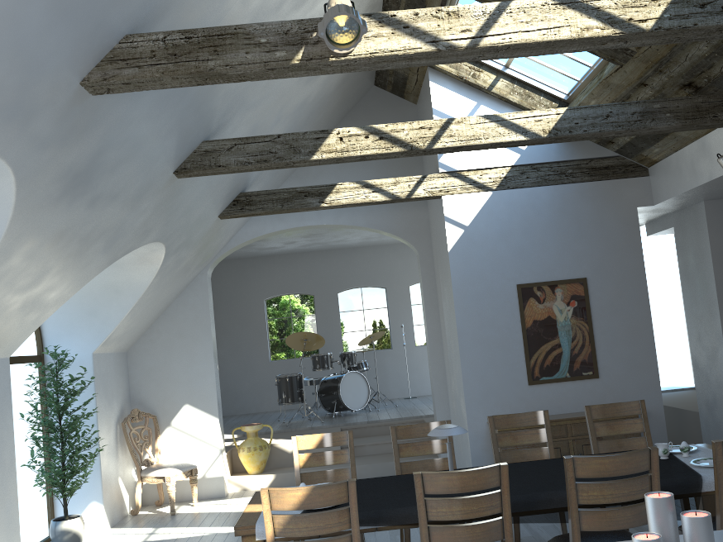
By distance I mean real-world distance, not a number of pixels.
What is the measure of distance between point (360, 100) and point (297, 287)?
5625 millimetres

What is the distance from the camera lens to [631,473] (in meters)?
3.56

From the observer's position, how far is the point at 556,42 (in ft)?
12.5

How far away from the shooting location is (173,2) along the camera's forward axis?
3880mm

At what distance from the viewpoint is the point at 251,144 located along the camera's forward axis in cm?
570

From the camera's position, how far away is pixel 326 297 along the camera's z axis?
14.0m

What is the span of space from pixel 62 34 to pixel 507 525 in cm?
311

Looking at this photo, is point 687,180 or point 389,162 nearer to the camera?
point 687,180

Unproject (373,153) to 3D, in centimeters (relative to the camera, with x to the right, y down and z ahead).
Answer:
(9, -92, 572)

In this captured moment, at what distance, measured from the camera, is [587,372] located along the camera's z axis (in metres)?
7.54

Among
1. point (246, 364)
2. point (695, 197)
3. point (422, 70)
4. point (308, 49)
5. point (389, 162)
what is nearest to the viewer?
point (308, 49)

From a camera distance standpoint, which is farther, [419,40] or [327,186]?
[327,186]

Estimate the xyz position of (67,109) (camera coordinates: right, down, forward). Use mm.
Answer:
(-1514, -832, 3793)

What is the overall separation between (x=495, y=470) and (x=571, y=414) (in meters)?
4.13

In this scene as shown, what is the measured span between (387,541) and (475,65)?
15.8 ft

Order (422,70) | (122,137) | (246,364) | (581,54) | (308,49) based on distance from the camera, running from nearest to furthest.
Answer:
(308,49) < (122,137) < (581,54) < (422,70) < (246,364)

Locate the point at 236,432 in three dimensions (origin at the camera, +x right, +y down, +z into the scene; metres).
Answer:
(-1.84, 2.37, 10.73)

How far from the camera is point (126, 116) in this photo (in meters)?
4.38

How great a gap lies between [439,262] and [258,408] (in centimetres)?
666

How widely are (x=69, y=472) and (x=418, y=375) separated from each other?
802 cm

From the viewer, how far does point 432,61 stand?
3.89 metres

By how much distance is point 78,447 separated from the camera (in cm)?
702

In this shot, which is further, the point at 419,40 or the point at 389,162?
the point at 389,162
